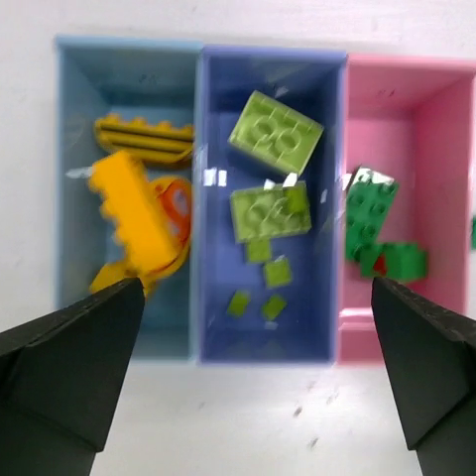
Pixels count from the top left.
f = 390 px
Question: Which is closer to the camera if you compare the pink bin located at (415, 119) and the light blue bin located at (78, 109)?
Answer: the light blue bin

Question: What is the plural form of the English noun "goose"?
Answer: The plural form of "goose" is "geese".

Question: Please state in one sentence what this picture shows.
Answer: The picture shows three coloured bins side by side on a pale surface, holding toy bricks and other small pieces sorted largely by colour.

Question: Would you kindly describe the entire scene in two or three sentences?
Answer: Three open bins, coloured light blue, dark blue and pink, stand next to one another on a pale surface and are viewed from above. The left bin holds yellow and orange pieces, the middle one holds lime green bricks, and the right one holds darker green bricks with a small red area among them. Two dark gripper fingers extend into view from the lower left and lower right.

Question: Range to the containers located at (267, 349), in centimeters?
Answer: around 22.9 centimetres

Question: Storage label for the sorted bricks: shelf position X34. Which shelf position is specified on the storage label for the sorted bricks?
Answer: The label specifies shelf position X34.

